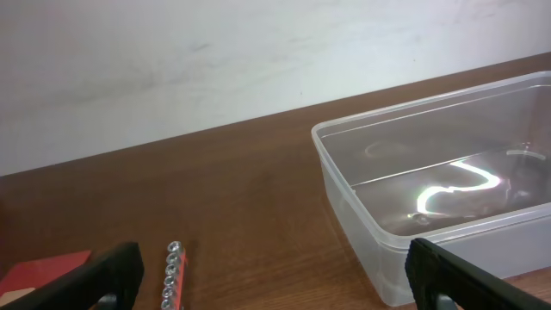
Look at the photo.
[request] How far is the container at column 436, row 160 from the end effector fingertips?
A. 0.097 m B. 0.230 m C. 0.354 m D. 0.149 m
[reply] C. 0.354 m
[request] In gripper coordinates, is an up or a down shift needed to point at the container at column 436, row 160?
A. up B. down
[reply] B. down
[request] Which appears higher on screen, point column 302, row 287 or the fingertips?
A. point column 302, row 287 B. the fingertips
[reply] B. the fingertips
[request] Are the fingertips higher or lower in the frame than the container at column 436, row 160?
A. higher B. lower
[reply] B. lower
